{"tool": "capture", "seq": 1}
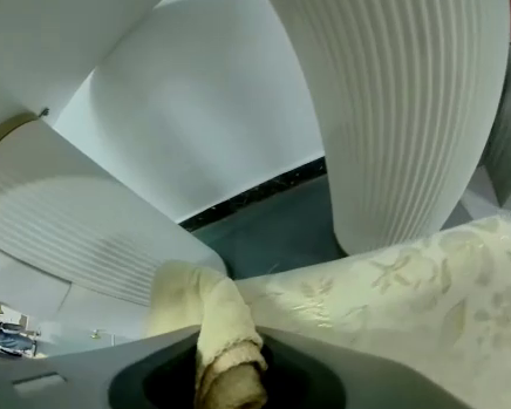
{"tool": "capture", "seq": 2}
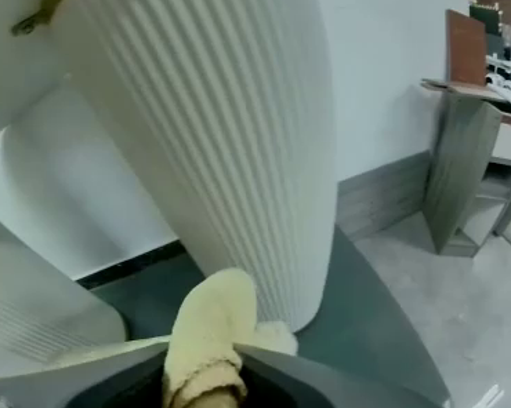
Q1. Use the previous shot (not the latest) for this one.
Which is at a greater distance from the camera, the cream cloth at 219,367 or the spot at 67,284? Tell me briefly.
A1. I'd go with the spot at 67,284.

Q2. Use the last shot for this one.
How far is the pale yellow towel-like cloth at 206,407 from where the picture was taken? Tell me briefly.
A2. Its depth is about 56 millimetres.

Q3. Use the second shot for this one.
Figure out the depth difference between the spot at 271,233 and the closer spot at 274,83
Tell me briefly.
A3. I'd say 94 millimetres.

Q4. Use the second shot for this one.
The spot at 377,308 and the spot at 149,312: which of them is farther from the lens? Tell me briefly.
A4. It's the spot at 149,312.

